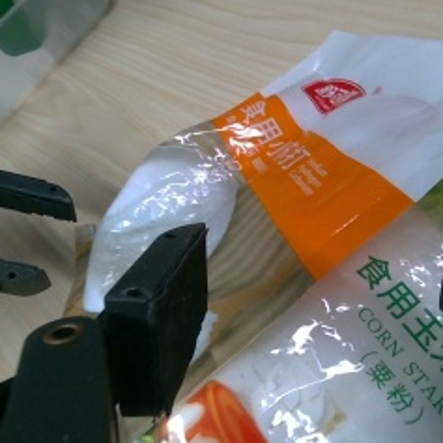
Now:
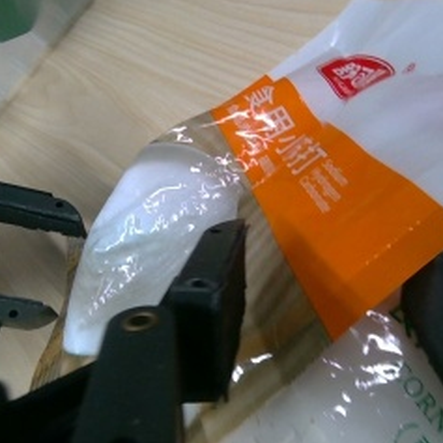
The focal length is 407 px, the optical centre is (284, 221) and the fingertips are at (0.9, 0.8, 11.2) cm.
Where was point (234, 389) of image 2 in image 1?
[235, 327]
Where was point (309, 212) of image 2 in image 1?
[296, 195]
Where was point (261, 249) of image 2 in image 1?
[257, 224]
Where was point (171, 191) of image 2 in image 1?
[177, 185]
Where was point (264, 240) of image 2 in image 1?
[260, 218]
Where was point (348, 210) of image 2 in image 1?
[327, 193]
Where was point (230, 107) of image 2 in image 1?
[229, 117]
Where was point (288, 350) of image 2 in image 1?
[280, 293]
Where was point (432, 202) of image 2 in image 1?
[390, 185]
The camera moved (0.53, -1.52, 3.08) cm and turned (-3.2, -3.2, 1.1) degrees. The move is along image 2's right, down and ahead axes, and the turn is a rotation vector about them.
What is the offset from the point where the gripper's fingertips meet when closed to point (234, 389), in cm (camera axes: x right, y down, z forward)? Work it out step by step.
Same point in image 1: (235, 327)
Lens distortion: small
With the camera's turn undone = (235, 327) rotated by (3.2, 3.2, -1.1) degrees = (260, 303)
Disparity in y = 303 - 389 = -86 px
Pixels from centre = 303 - 221 = 82 px
Depth = (focal length * move down - pixels from centre * move ahead) / disparity = (407 * (-1.52) - 82 * 3.08) / (-86) = (-618.64 - 252.56) / (-86) = -871.2 / (-86) = 10.1 cm
Right of the camera = (x - centre x) * depth / focal length = (234 - 284) * 10.1 / 407 = -1.2 cm
Down from the camera = (y - centre y) * depth / focal length = (389 - 221) * 10.1 / 407 = 4.2 cm
Offset = (right, down, depth) - fingertips = (-1.2, 4.2, 10.1) - (0.9, 0.8, 11.2) = (-2.1, 3.4, -1.1) cm
Would closing now pinch that exact spot? no
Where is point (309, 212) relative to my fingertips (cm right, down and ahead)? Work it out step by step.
Same point in image 1: (296, 195)
Lens distortion: small
With the camera's turn undone = (296, 195) rotated by (3.2, 3.2, -1.1) degrees = (318, 171)
Disparity in y = 171 - 212 = -41 px
Pixels from centre = 171 - 221 = -50 px
Depth = (focal length * move down - pixels from centre * move ahead) / disparity = (407 * (-1.52) - (-50) * 3.08) / (-41) = (-618.64 - (-154)) / (-41) = -464.64 / (-41) = 11.3 cm
Right of the camera = (x - centre x) * depth / focal length = (309 - 284) * 11.3 / 407 = 0.7 cm
Down from the camera = (y - centre y) * depth / focal length = (212 - 221) * 11.3 / 407 = -0.2 cm
Offset = (right, down, depth) - fingertips = (0.7, -0.2, 11.3) - (0.9, 0.8, 11.2) = (-0.2, -1.0, 0.1) cm
Would closing now pinch that exact spot? maybe
